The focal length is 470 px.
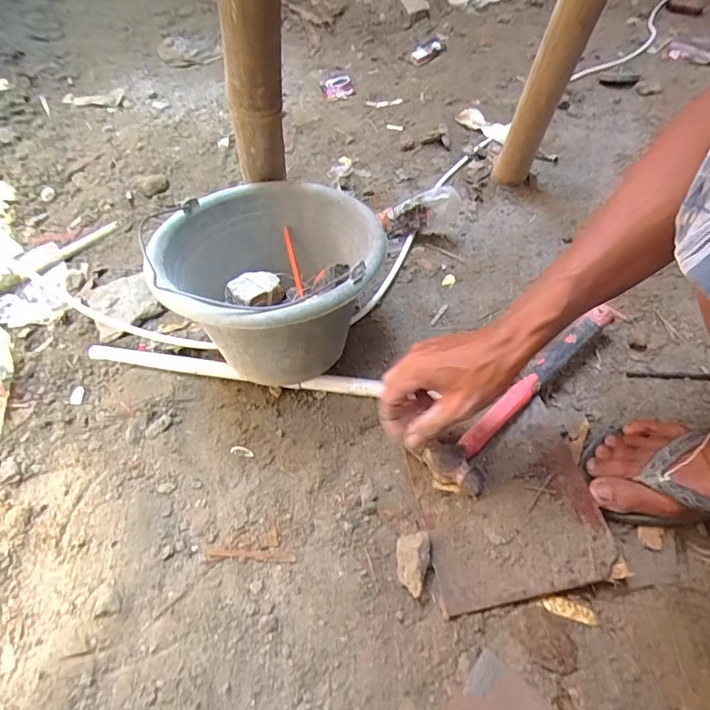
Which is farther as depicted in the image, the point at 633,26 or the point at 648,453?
the point at 633,26

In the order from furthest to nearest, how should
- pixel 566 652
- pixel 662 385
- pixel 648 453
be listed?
1. pixel 662 385
2. pixel 648 453
3. pixel 566 652

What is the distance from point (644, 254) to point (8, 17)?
1583 millimetres

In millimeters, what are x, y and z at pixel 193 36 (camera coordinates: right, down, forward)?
(-411, -811, 1208)

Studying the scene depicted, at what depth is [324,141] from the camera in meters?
0.942

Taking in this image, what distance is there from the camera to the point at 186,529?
0.514 meters

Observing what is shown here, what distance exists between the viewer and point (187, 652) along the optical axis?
0.436m

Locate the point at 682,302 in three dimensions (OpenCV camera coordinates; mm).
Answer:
(437, -70, 633)

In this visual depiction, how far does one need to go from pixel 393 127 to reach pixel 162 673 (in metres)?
0.963

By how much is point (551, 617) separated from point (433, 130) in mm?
827

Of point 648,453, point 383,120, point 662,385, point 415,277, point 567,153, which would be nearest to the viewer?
point 648,453

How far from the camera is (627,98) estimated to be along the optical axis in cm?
97.4

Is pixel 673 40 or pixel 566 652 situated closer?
pixel 566 652

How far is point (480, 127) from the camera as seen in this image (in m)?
0.933

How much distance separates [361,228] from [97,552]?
1.482 ft

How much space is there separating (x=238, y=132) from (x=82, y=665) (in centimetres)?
55.8

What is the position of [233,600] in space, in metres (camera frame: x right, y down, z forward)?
(-0.119, 0.240, 0.465)

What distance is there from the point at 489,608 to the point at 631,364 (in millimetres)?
351

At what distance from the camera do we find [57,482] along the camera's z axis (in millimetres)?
553

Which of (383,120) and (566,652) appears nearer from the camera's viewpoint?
(566,652)

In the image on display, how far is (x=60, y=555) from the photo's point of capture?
0.499 m

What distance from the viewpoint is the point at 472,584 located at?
446 mm

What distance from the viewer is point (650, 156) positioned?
1.220ft
